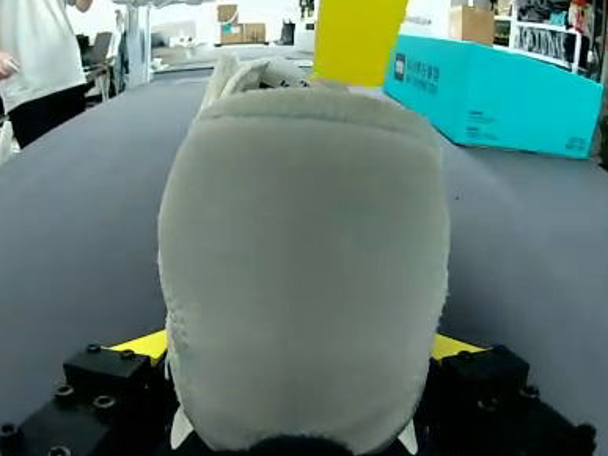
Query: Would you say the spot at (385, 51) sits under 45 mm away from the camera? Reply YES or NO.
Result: NO
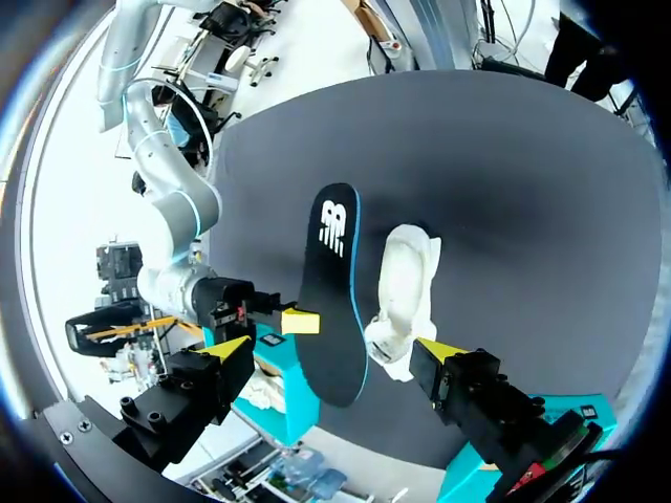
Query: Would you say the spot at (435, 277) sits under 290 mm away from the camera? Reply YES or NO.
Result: NO
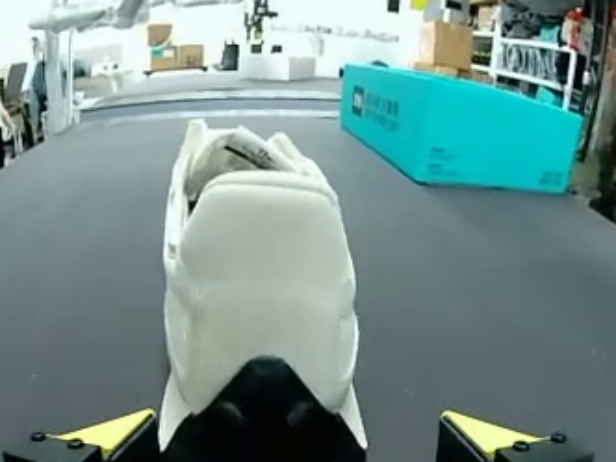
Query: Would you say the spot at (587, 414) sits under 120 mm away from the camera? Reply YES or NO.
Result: NO
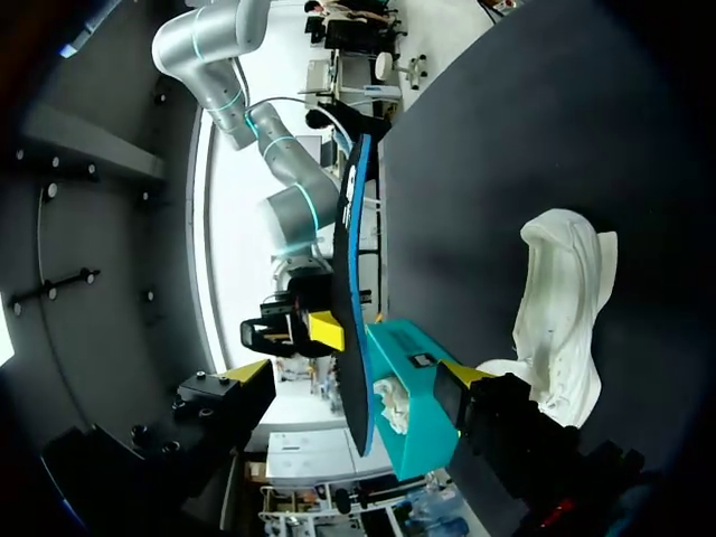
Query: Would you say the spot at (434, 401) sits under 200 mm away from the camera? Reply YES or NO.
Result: NO
